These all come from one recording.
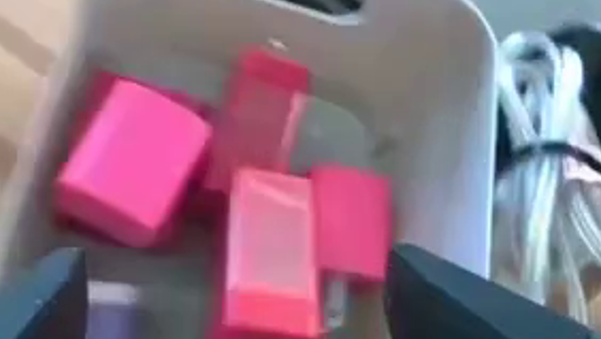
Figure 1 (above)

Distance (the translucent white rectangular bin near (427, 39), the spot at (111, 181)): 121 mm
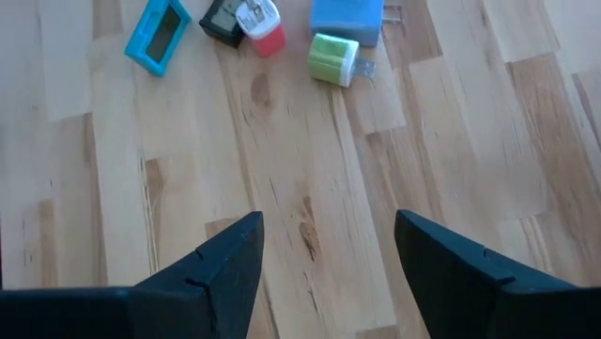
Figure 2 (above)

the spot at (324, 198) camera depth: 241 mm
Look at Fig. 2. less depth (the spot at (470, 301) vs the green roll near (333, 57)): the spot at (470, 301)
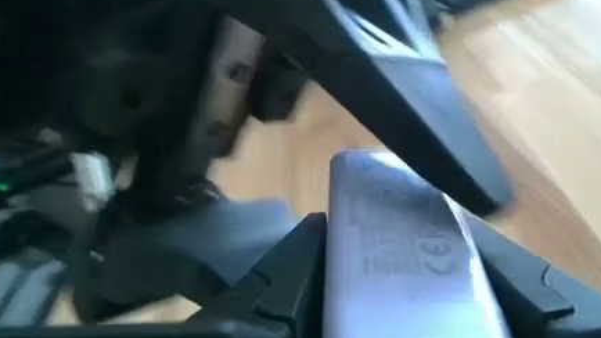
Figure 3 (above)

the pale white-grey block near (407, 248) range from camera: 76 mm
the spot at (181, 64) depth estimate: 126 mm
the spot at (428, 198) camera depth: 90 mm
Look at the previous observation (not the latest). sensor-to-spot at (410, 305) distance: 222 mm
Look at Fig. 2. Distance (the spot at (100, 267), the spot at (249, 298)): 231 mm
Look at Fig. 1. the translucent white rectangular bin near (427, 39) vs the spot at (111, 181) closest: the spot at (111, 181)
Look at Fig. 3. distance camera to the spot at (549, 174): 279 mm
